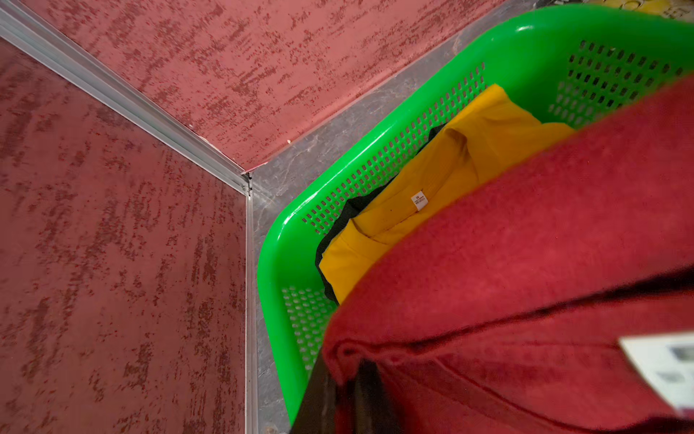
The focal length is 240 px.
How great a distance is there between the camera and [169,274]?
0.345 metres

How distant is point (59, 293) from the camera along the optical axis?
24.0cm

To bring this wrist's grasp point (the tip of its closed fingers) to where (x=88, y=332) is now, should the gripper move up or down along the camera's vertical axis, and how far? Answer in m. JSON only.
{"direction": "down", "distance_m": 0.062}

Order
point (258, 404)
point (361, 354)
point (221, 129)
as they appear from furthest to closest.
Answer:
point (221, 129) → point (258, 404) → point (361, 354)

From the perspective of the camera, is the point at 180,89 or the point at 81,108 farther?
the point at 180,89

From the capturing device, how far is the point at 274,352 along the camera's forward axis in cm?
20.9

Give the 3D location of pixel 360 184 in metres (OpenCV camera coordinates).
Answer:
(0.018, -0.033, 0.282)

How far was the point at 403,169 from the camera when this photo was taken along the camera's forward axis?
0.942ft

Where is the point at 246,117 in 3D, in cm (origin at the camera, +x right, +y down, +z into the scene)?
(-18.9, -17.5, 46.8)

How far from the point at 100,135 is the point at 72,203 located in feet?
0.369

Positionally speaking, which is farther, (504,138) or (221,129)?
(221,129)

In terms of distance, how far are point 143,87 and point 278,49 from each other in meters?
0.224

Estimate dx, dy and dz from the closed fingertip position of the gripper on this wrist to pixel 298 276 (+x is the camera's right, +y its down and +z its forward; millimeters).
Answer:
(-53, 16, 183)

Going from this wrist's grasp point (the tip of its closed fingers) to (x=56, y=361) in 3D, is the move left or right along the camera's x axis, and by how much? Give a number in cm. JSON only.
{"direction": "left", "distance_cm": 26.2}

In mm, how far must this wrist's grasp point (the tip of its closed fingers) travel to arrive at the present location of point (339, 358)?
21

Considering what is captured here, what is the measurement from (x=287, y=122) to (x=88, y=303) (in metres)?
0.388

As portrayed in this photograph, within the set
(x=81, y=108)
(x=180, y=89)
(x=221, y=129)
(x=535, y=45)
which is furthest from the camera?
(x=221, y=129)

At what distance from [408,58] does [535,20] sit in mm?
242

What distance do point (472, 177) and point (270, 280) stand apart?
0.234m

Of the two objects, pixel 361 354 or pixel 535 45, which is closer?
pixel 361 354

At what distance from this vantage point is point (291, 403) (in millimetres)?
184

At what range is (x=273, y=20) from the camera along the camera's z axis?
1.174 ft

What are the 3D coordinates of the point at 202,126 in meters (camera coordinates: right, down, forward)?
(-0.271, -0.158, 0.463)

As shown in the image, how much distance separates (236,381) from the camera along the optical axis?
1.212 ft

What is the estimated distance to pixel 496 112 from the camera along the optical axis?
0.837 feet

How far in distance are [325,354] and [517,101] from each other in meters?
0.322

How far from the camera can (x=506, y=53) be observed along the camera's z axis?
0.805ft
